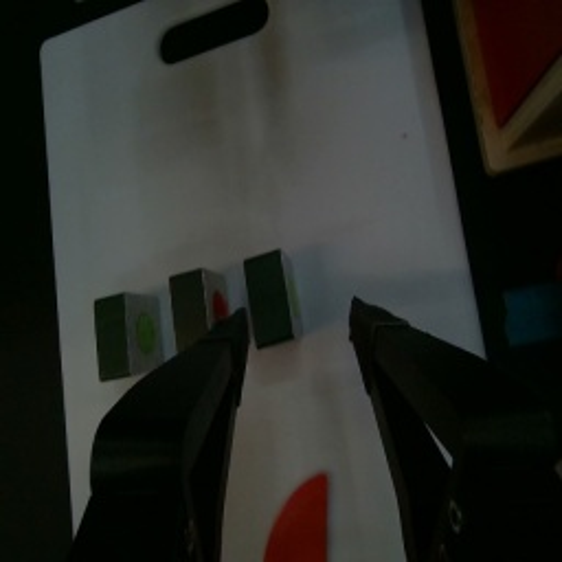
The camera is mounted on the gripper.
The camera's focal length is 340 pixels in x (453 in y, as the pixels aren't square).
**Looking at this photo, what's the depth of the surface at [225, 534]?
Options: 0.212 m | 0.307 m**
0.212 m

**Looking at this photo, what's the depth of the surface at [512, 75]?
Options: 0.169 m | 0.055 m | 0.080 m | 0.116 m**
0.169 m

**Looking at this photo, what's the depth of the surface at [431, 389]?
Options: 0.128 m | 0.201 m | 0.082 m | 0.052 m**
0.082 m

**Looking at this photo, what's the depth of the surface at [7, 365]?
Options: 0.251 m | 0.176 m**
0.251 m

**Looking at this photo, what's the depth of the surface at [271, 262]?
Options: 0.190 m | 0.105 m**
0.190 m

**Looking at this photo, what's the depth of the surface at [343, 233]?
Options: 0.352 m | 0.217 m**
0.217 m

